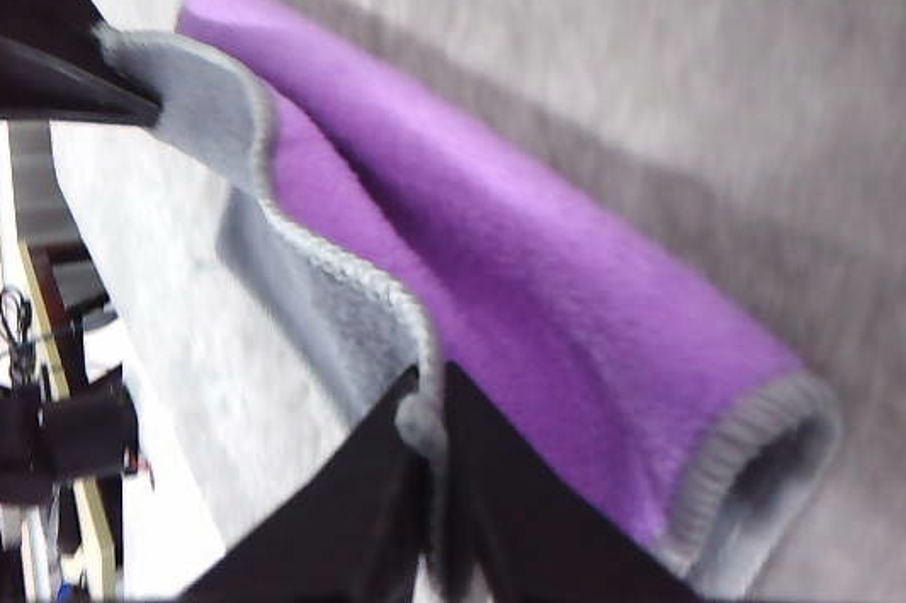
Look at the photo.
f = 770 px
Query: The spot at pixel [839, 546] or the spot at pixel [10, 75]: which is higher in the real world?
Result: the spot at pixel [10, 75]
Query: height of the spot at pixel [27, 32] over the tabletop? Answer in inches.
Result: 3.1 in
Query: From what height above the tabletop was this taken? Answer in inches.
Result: 4.1 in
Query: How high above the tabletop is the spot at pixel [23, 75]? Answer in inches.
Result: 3.2 in
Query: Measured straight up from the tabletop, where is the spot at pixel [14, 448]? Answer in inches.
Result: 3.2 in
